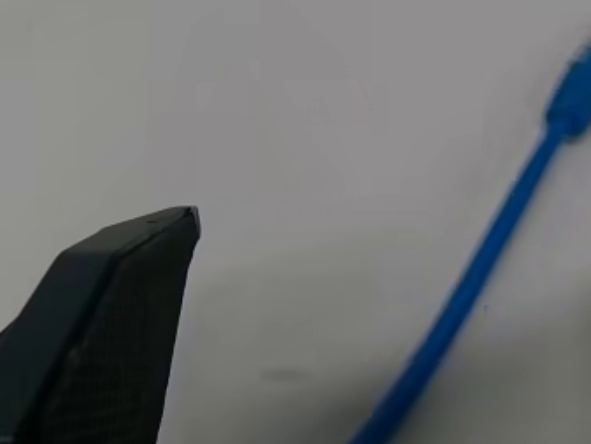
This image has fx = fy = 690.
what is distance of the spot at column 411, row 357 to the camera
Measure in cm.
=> 11.9
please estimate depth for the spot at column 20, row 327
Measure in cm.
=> 6.9
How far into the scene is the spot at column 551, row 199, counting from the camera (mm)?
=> 137
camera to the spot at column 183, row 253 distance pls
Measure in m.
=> 0.096
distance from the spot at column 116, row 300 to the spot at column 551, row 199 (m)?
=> 0.095
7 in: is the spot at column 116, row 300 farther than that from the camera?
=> no
